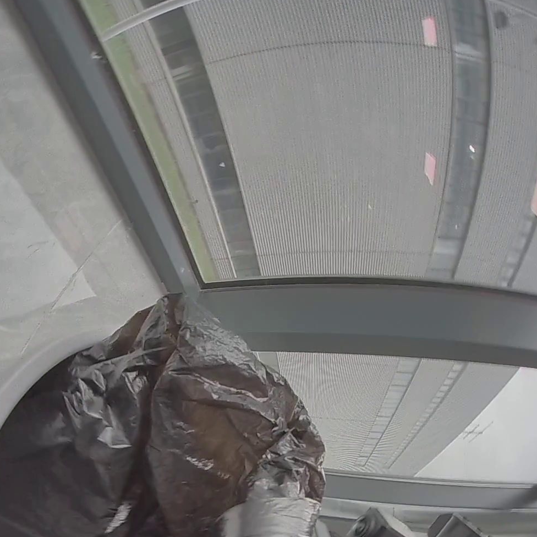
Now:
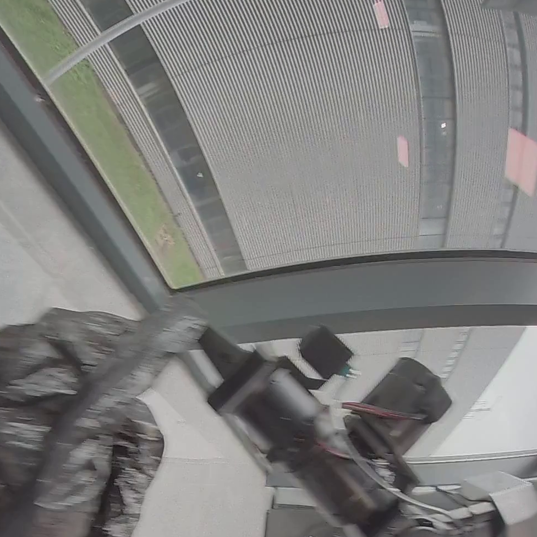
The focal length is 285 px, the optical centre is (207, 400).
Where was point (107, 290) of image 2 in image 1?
[140, 277]
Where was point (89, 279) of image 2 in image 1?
[122, 262]
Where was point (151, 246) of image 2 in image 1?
[188, 234]
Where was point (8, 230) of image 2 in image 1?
[43, 195]
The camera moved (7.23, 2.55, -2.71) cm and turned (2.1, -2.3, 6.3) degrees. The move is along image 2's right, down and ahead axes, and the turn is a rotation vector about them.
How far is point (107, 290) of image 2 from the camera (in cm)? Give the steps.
In image 1: (140, 277)
Lens distortion: too large to triangulate
Depth: about 55.7 cm
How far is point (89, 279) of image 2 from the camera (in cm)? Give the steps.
In image 1: (122, 262)
Lens distortion: too large to triangulate
Depth: about 51.2 cm
